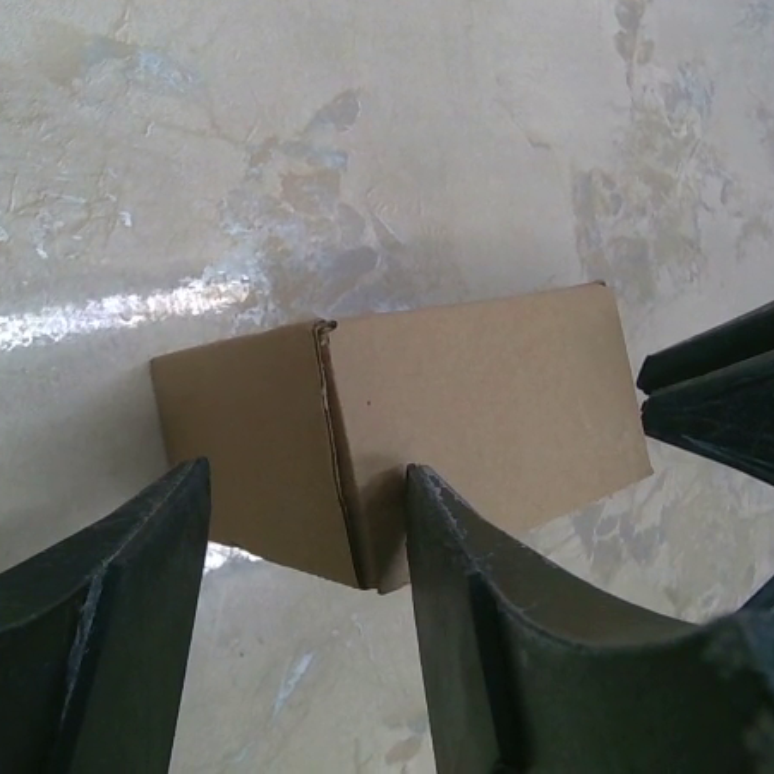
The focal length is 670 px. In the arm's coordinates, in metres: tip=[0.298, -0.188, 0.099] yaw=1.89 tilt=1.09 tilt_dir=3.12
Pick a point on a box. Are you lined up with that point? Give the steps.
Box: pixel (508, 395)
Where the gripper would land if lowered vertically: (303, 477)
Gap right in the image ≈ 0.053 m
Gap up in the image ≈ 0.021 m
Image right, in the arm's axes = (cos(yaw), sin(yaw)) = (cos(1.89), sin(1.89)) = (-0.314, 0.949)
Image up, in the arm's axes = (-sin(yaw), cos(yaw)) = (-0.949, -0.314)
Move = gap right × image right + gap up × image up = 0.053 × (-0.314, 0.949) + 0.021 × (-0.949, -0.314) = (-0.037, 0.044) m
New position = tip + move = (0.298, -0.188) + (-0.037, 0.044) = (0.261, -0.144) m
Distance to move = √((-0.037)² + 0.044²) = 0.057 m
Lined up (within 0.02 m)? 0.057 ≥ 0.02, so no
